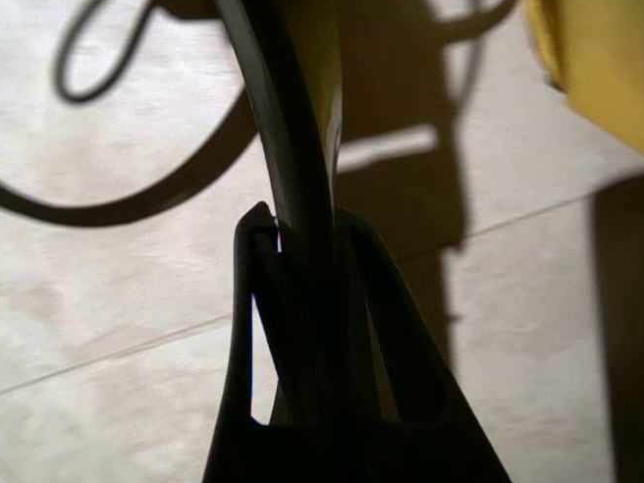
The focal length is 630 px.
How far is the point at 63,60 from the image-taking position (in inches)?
13.02

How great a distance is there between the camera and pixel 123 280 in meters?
0.41

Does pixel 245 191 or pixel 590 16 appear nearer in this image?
pixel 590 16

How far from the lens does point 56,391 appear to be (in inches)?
17.82

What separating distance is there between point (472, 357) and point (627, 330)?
11.7cm

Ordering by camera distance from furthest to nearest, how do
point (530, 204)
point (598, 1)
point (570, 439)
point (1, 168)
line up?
point (570, 439) → point (530, 204) → point (1, 168) → point (598, 1)

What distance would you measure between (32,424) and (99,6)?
1.058 feet

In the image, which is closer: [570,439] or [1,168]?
[1,168]

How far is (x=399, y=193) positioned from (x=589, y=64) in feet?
0.42

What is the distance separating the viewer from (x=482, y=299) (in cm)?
46.0

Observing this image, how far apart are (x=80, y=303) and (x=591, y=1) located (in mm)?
345

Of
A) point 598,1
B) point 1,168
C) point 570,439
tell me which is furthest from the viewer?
point 570,439

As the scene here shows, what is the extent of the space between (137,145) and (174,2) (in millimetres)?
84

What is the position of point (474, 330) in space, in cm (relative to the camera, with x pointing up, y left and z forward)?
(-6.6, -11.0, 47.5)

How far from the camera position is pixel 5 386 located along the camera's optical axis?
0.44 meters

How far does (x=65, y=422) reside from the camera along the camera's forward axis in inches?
18.54

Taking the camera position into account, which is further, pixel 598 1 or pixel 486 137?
pixel 486 137

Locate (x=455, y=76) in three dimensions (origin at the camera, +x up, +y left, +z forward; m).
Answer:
(0.094, -0.074, 0.370)

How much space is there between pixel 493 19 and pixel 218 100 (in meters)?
0.16

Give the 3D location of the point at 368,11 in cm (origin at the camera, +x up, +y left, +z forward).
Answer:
(12.3, -2.3, 34.3)

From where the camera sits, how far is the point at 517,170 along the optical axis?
1.342 feet

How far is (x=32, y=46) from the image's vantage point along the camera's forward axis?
1.065ft

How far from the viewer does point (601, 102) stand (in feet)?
1.13
